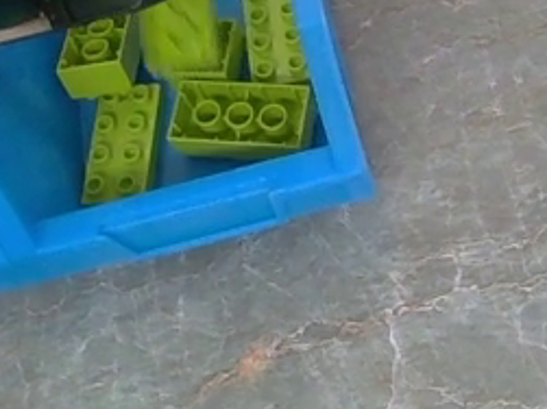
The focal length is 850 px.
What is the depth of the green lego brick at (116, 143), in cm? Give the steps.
Actual size ≈ 3.3 cm
Endpoints: (90, 141), (155, 148)
Size in the image = sqrt((155 - 90)^2 + (148 - 141)^2) = 65 px
Depth = focal length * actual size / size in the image = 850 * 3.3 / 65 = 43.2 cm
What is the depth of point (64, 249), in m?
0.347
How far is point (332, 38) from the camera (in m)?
0.315
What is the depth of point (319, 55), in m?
0.312
